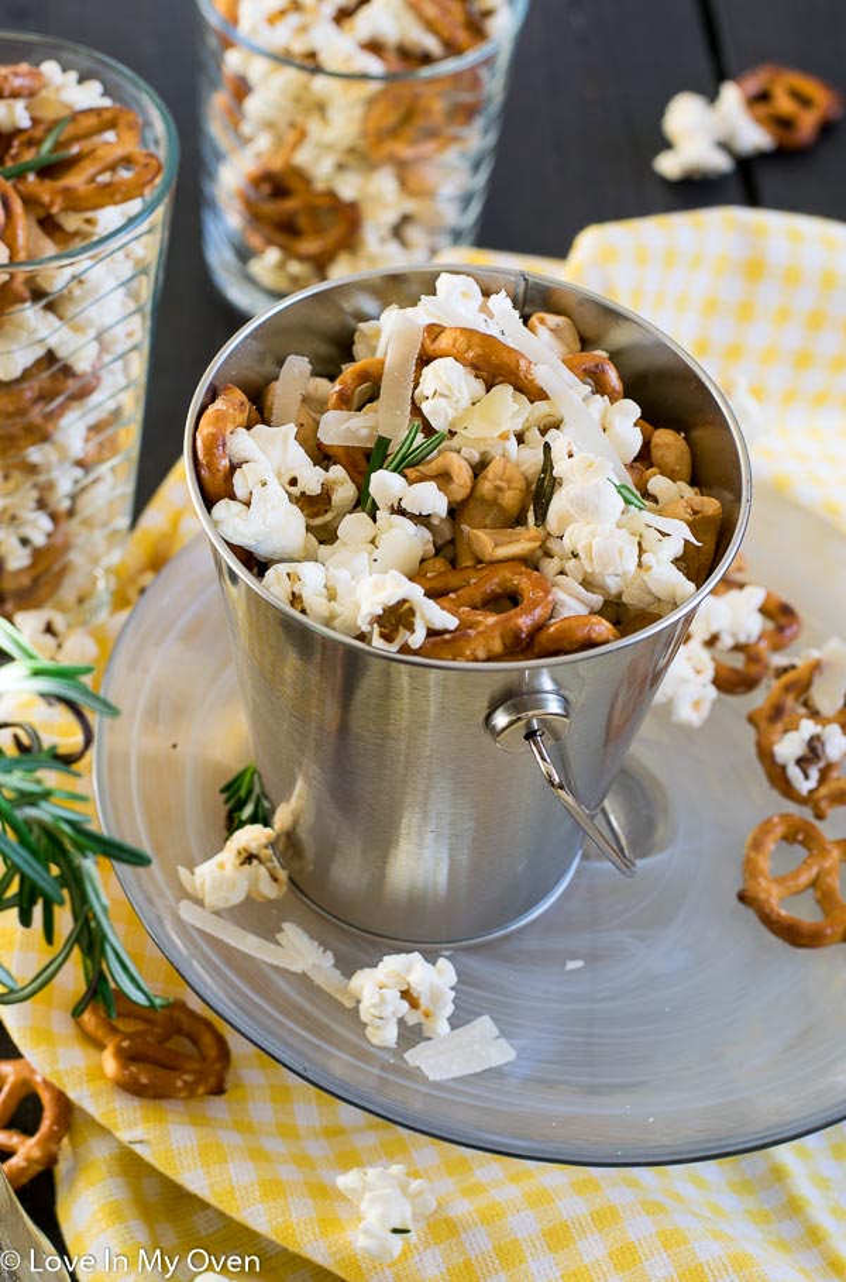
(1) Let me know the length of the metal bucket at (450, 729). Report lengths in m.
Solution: 0.18 m
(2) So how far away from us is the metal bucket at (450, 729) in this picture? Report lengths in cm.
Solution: 56 cm
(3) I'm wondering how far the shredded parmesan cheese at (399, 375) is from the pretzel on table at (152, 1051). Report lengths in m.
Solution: 0.19 m
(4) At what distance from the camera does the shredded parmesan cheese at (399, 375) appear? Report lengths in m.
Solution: 0.60 m
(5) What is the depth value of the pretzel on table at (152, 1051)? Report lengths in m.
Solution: 0.62 m
